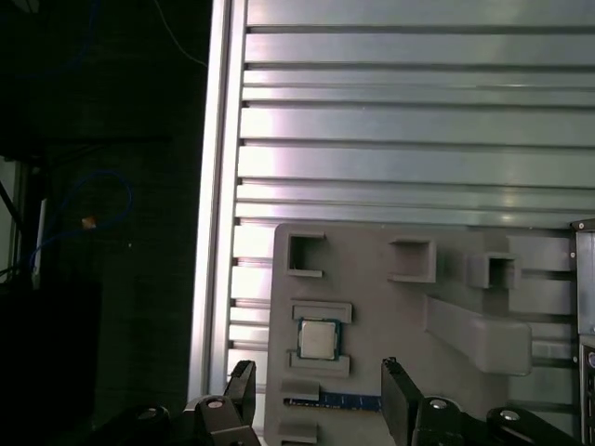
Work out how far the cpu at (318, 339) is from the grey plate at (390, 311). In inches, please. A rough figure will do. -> 3
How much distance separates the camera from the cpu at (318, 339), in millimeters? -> 328
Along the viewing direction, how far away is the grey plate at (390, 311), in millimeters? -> 339
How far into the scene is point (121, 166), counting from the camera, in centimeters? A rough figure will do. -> 129
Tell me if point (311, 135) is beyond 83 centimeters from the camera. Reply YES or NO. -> NO
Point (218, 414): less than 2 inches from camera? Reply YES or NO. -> NO
